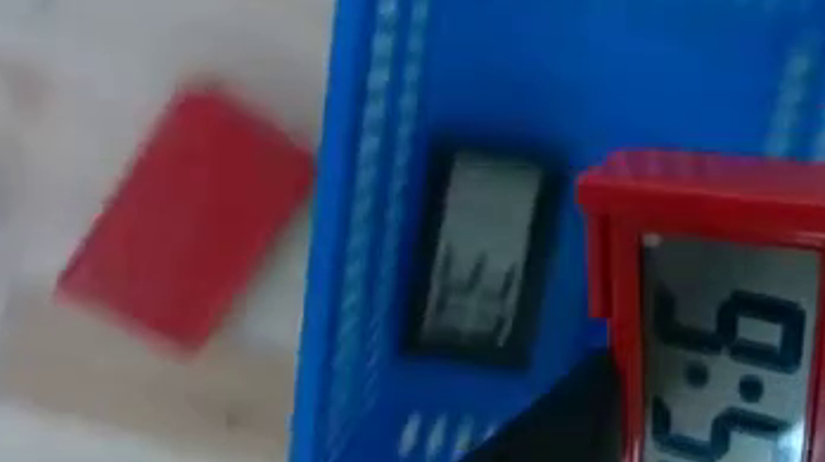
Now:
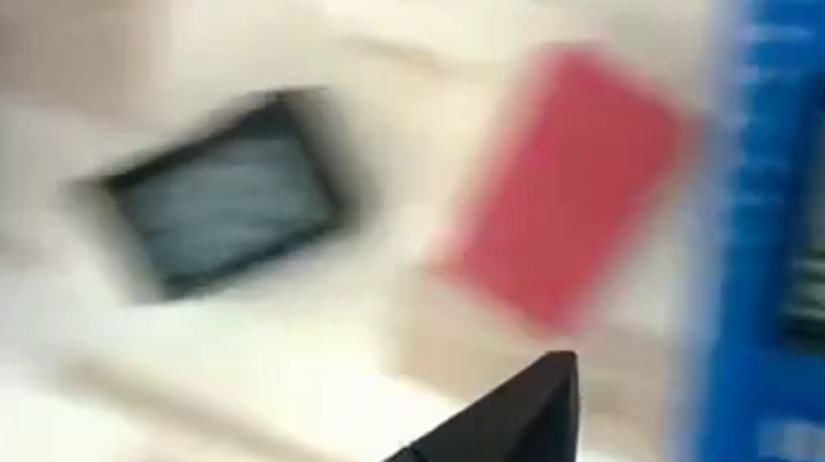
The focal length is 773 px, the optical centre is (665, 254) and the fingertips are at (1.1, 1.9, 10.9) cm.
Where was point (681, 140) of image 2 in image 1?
[309, 172]
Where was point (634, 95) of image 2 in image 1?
[262, 131]
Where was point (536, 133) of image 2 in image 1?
[166, 162]
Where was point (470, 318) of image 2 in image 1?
[94, 339]
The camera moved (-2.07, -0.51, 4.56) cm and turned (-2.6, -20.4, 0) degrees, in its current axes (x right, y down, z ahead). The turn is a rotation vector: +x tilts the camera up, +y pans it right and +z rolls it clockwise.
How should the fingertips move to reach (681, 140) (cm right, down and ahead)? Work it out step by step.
Match in image 1: (309, 172)
Lens distortion: small
Corrected for the turn = (309, 172) rotated by (2.6, 20.4, 0) degrees = (605, 145)
Parallax in x = 605 − 681 = -76 px
Pixels from centre = 605 − 665 = -60 px
Depth = (focal length × move right − pixels from centre × move ahead) ÷ parallax = (773 × (-2.07) − (-60) × 4.56) ÷ (-76) = (-1600.11 − (-273.6)) ÷ (-76) = -1326.51 ÷ (-76) = 17.5 cm
Right of the camera = (x − centre x) × depth ÷ focal length = (681 − 665) × 17.5 ÷ 773 = 0.4 cm
Down from the camera = (y − centre y) × depth ÷ focal length = (140 − 254) × 17.5 ÷ 773 = -2.6 cm
Offset = (right, down, depth) − fingertips = (0.4, -2.6, 17.5) − (1.1, 1.9, 10.9) = (-0.7, -4.5, 6.6) cm
Would closing now pinch that exact spot? no
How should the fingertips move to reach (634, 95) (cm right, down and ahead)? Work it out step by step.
Match in image 1: (262, 131)
Lens distortion: small
Corrected for the turn = (262, 131) rotated by (2.6, 20.4, 0) degrees = (567, 110)
Parallax in x = 567 − 634 = -67 px
Pixels from centre = 567 − 665 = -98 px
Depth = (focal length × move right − pixels from centre × move ahead) ÷ parallax = (773 × (-2.07) − (-98) × 4.56) ÷ (-67) = (-1600.11 − (-446.88)) ÷ (-67) = -1153.23 ÷ (-67) = 17.2 cm
Right of the camera = (x − centre x) × depth ÷ focal length = (634 − 665) × 17.2 ÷ 773 = -0.7 cm
Down from the camera = (y − centre y) × depth ÷ focal length = (95 − 254) × 17.2 ÷ 773 = -3.5 cm
Offset = (right, down, depth) − fingertips = (-0.7, -3.5, 17.2) − (1.1, 1.9, 10.9) = (-1.8, -5.4, 6.3) cm
Would closing now pinch that exact spot? no
